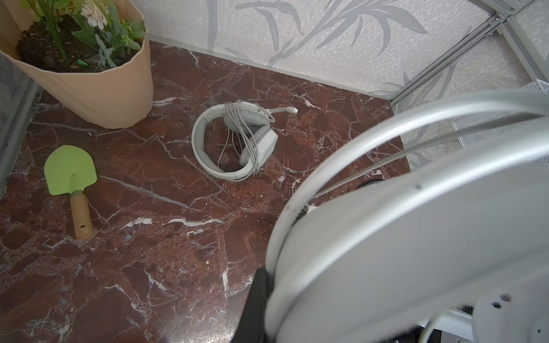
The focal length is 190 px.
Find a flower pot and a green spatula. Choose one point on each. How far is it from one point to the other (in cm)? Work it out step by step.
Flower pot: at (109, 97), depth ≈ 33.3 cm
Green spatula: at (69, 169), depth ≈ 38.1 cm
Offset in the image plane ≈ 16.9 cm
Depth offset = 38.1 - 33.3 = 4.8 cm
Distance = sqrt(offset in the image plane^2 + depth offset^2) = sqrt(16.9^2 + 4.8^2) = 17.6 cm
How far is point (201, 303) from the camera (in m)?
0.393
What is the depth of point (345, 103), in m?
0.750
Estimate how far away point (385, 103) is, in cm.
84.6
